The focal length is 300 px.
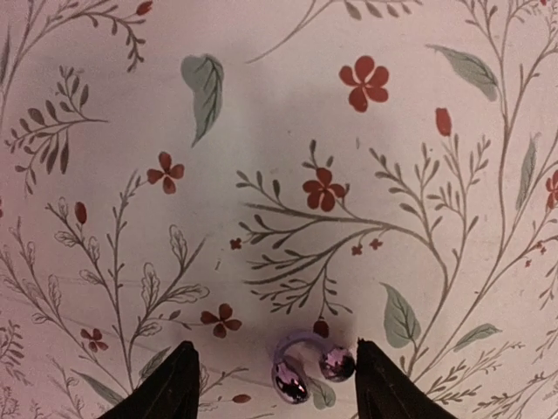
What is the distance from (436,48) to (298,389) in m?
0.13

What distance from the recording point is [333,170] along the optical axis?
89mm

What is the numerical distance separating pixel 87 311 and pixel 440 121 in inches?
5.95

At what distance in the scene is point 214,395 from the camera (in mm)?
108

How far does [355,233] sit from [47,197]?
0.376ft

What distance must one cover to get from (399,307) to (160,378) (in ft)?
0.27

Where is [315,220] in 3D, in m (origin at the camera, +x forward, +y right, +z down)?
(0.092, 0.012, 0.005)

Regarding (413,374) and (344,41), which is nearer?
(344,41)

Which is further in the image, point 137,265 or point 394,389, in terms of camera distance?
point 137,265

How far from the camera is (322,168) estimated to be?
89 millimetres

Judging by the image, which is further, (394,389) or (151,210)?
(151,210)

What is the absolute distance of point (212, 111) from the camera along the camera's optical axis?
8.6 cm

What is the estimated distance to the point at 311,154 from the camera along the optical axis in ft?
0.29

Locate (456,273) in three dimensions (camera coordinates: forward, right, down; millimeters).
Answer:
(95, 67, 25)

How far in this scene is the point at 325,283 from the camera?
96 mm

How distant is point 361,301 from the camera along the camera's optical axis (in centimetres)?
9.7

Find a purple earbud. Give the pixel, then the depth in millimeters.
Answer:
(290, 382), 98 millimeters

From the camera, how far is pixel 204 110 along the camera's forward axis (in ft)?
0.28
